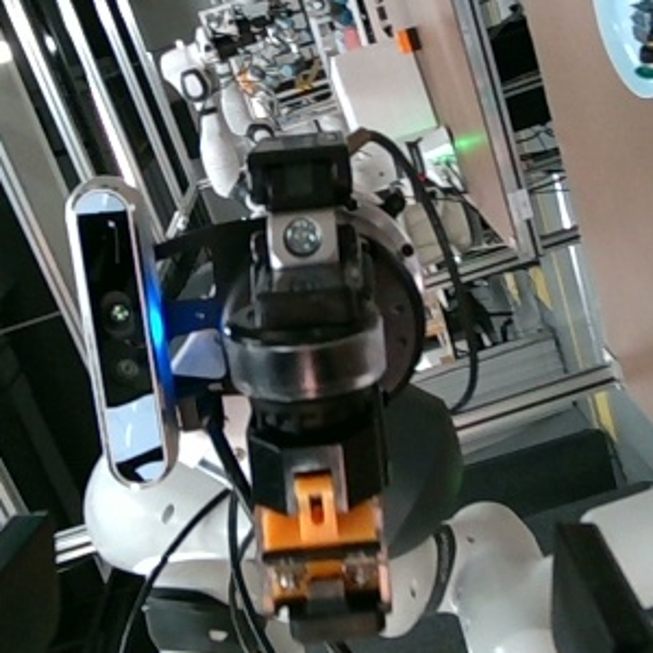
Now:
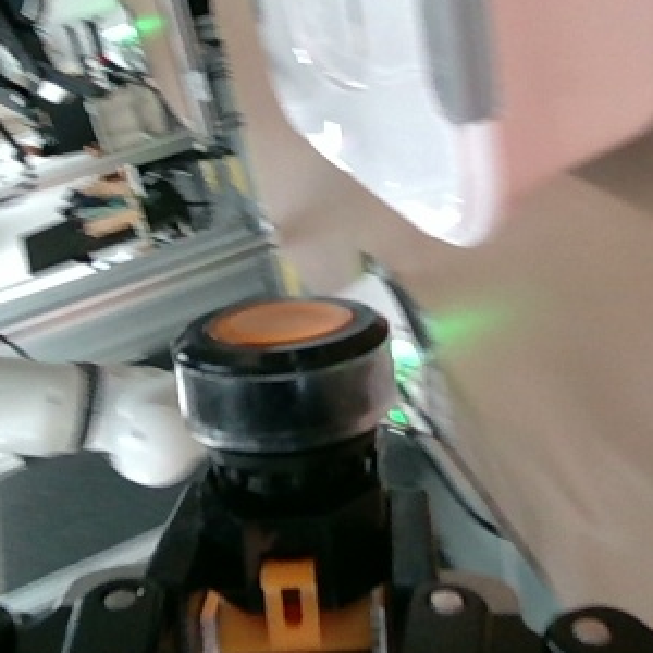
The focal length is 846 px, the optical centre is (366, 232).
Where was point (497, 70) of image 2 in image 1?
out of view
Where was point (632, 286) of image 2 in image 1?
out of view
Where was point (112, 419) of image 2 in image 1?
[466, 590]
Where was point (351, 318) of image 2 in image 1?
moved
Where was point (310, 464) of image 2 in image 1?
moved
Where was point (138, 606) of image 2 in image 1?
on the gripper
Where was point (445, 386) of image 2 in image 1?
out of view
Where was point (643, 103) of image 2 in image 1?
out of view
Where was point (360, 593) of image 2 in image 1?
moved
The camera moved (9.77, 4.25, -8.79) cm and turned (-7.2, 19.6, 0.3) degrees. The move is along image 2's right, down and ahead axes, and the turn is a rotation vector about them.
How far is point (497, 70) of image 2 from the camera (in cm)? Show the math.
Match in image 1: out of view, so can't triangulate
Estimated depth: about 38.1 cm
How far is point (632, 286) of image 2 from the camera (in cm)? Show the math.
Match in image 1: out of view, so can't triangulate
Estimated depth: about 57.6 cm
